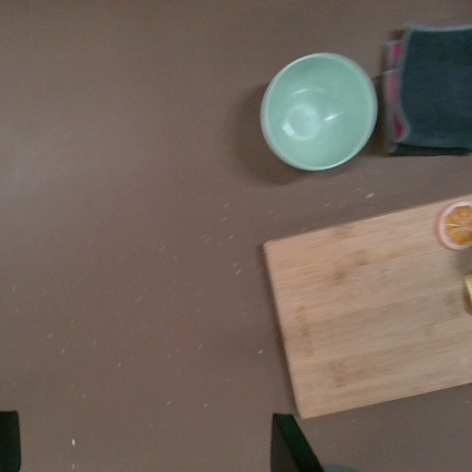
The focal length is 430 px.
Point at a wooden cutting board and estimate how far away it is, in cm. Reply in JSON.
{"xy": [378, 321], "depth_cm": 53.3}
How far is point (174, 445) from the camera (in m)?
0.584
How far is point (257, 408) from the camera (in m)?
0.572
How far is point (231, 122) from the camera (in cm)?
51.4
